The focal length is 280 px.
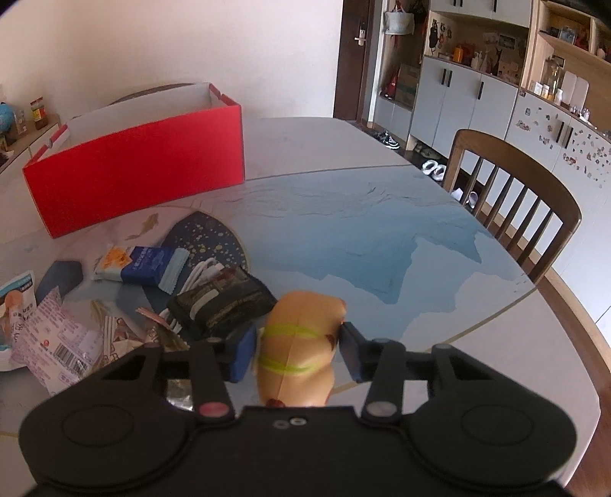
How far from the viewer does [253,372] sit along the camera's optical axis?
0.182 meters

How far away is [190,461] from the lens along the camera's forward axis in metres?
0.040

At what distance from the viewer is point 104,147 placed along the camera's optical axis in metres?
0.237

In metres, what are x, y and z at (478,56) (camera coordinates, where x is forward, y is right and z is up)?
(1.526, 1.482, 1.697)

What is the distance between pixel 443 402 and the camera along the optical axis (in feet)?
0.179

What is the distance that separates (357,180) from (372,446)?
0.378m

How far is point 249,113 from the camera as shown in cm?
114.5

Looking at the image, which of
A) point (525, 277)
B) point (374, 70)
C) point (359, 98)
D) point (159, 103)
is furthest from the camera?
point (359, 98)

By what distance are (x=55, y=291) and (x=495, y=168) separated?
0.959 m

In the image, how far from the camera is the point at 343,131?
540 mm

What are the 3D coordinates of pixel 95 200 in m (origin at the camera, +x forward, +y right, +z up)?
(0.272, -0.246, 0.073)

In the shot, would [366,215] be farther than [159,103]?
No

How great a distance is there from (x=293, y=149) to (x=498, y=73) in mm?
2107

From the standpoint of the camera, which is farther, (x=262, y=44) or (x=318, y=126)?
(x=262, y=44)

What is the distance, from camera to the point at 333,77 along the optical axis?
3.708 ft

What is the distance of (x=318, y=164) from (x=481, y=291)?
0.292m

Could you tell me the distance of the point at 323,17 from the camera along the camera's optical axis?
89.7cm

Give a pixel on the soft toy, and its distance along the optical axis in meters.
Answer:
(302, 352), 0.122 meters
